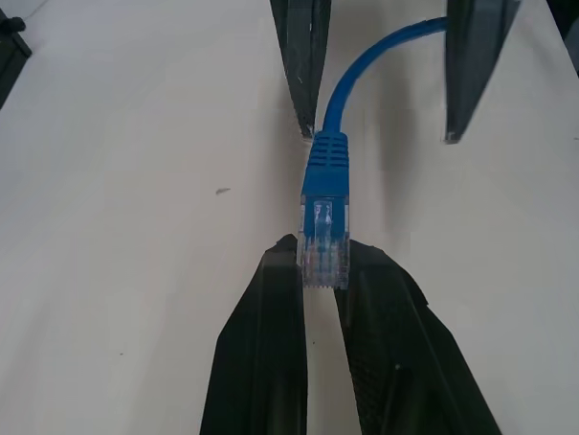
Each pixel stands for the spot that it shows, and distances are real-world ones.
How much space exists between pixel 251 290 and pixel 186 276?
0.086m

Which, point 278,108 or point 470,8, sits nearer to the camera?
point 470,8

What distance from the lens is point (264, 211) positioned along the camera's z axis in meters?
0.165

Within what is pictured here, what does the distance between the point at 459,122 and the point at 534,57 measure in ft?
0.486

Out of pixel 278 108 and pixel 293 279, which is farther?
pixel 278 108

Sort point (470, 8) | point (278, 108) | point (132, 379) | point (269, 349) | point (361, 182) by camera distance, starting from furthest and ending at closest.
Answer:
point (278, 108) → point (361, 182) → point (132, 379) → point (470, 8) → point (269, 349)

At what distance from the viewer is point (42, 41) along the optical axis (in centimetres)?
29.3

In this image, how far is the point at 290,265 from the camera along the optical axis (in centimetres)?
8.2

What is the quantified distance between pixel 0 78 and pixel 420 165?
27.7 cm

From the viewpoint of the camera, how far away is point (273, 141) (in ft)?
0.618

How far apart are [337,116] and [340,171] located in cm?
3.0

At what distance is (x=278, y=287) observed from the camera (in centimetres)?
7.4

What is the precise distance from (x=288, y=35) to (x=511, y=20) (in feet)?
0.181

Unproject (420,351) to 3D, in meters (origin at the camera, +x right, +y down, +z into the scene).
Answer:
(0.021, 0.022, 0.061)

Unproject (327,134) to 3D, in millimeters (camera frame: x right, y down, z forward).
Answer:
(10, -21, 96)

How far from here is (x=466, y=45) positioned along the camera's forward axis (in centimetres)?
9.2

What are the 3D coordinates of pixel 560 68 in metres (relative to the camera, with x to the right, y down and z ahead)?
(0.137, -0.076, 0.189)

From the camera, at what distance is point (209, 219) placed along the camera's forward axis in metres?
0.167

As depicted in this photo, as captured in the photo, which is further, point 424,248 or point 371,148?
point 371,148

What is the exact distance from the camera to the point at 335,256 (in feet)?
0.266

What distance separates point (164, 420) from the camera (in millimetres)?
122

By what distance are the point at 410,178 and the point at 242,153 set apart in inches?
3.15

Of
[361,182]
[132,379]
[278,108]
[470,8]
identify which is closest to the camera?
[470,8]
